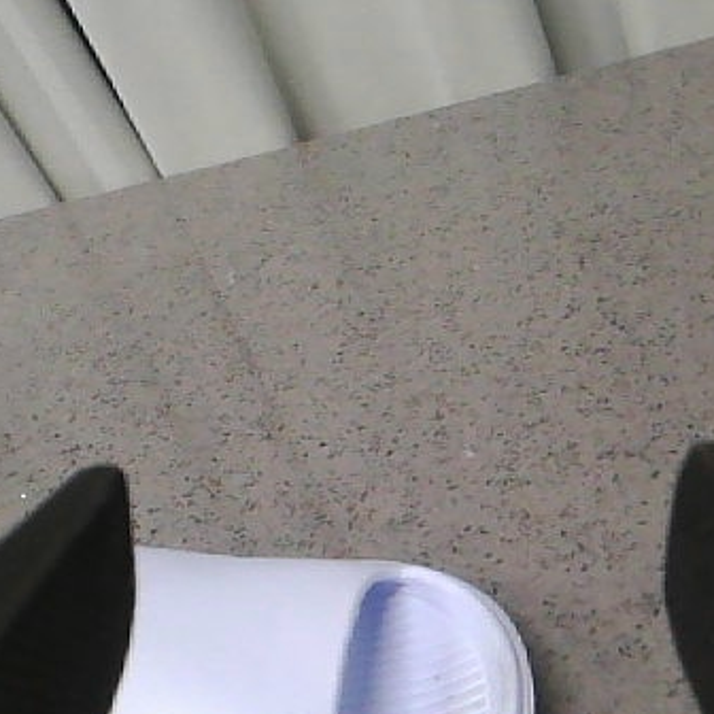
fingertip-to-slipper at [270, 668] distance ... 19.3 cm
